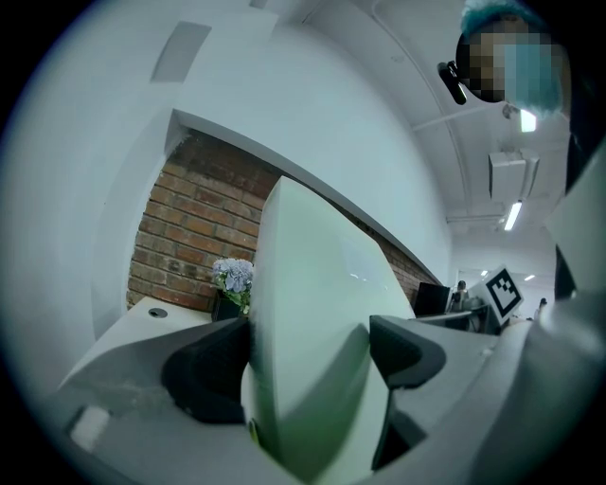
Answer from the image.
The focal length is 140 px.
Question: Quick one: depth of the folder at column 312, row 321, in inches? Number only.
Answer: 3.0

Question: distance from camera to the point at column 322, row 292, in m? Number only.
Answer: 0.093

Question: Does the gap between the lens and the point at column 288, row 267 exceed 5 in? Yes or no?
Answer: No

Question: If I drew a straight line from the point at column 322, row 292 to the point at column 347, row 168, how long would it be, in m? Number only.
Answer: 0.716

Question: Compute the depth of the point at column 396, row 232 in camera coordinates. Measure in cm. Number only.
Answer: 90.7

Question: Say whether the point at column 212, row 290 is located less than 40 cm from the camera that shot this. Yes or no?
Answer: No

